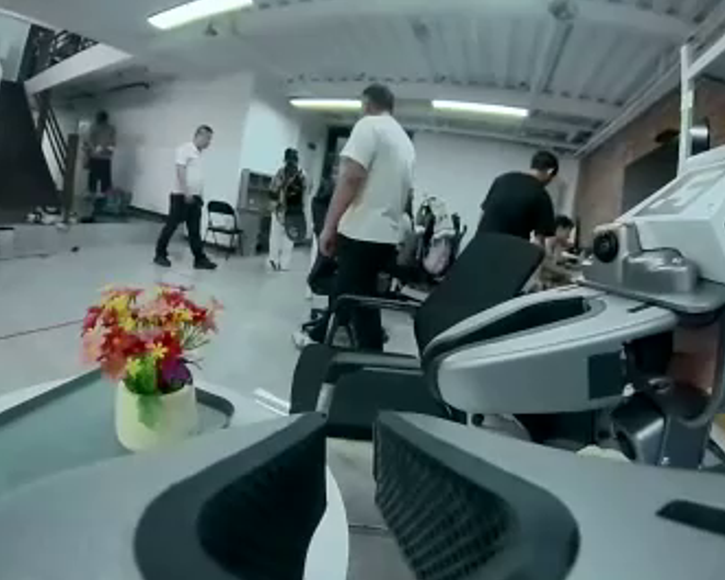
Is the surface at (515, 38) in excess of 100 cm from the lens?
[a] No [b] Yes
b
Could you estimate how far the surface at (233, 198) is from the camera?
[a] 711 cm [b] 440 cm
b
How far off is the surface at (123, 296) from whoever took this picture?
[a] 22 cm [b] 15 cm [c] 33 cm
c
